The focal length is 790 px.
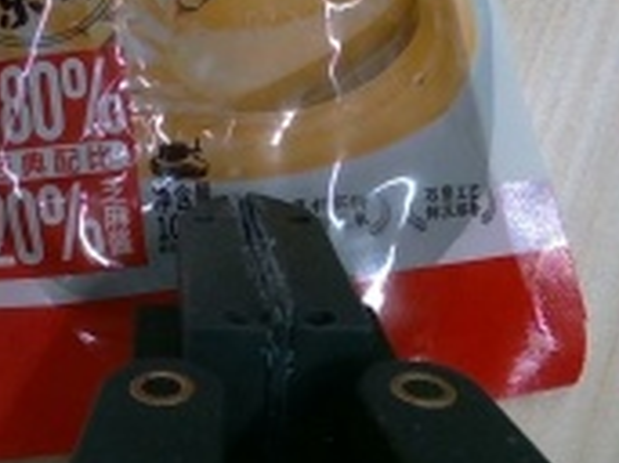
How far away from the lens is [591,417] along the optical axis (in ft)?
0.415

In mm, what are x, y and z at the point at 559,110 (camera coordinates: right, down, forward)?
(40, -20, 136)

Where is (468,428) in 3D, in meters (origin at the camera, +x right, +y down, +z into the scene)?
(0.012, 0.016, 0.066)

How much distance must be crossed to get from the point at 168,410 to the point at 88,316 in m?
0.039

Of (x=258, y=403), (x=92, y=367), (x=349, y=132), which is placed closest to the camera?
(x=258, y=403)

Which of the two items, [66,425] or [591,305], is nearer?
[66,425]

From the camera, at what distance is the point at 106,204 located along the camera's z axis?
0.104 m

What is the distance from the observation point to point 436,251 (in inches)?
4.74

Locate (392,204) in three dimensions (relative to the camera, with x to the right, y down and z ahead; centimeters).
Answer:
(1.1, -0.4, 11.9)

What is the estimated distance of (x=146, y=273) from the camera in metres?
0.097

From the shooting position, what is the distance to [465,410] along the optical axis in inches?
2.71

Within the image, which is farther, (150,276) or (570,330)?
(570,330)

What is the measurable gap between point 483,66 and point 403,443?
0.276ft

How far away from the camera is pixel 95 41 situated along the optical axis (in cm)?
10.6

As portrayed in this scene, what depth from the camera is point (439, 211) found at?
0.121 meters

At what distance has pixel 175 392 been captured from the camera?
68 millimetres

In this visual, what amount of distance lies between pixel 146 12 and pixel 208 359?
5.7cm

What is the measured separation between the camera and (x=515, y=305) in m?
0.123

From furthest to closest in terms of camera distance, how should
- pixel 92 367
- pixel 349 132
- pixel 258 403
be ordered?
pixel 349 132 > pixel 92 367 > pixel 258 403

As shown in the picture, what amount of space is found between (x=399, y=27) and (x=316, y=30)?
0.013 meters

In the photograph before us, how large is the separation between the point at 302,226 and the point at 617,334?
0.063 metres

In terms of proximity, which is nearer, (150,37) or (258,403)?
(258,403)
